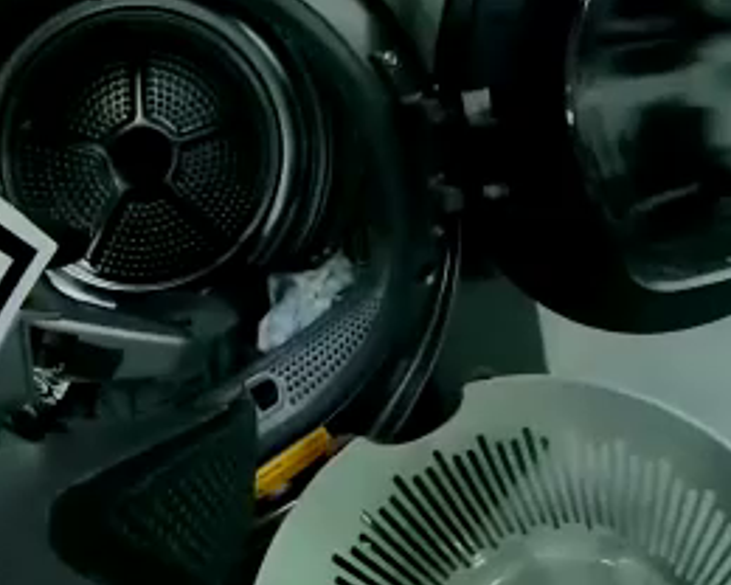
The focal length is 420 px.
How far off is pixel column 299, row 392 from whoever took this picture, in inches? About 14.6 inches.
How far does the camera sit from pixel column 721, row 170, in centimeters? About 20.8 centimeters.
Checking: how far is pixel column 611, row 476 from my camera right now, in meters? About 0.329 meters.
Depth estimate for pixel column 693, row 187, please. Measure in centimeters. About 21.7 centimeters.
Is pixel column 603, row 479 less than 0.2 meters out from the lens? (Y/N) N.
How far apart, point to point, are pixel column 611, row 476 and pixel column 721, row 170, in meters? About 0.280 meters.
